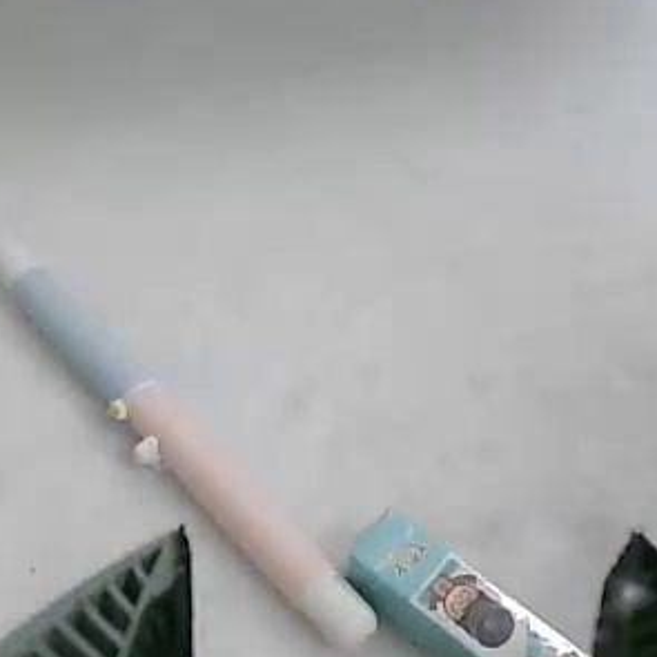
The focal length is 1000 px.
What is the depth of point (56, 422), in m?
0.238
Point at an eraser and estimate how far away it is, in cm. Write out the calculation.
Location: (450, 609)
Edge pixels: (434, 653), (489, 580)
Apparent span = √((489 - 434)² + (653 - 580)²) = 91 px
Real span ≈ 1.8 cm
Depth = focal length · real span / apparent span = 1000 · 1.8 / 91 = 19.8 cm
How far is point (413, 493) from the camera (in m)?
0.225
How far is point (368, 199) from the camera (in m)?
0.278
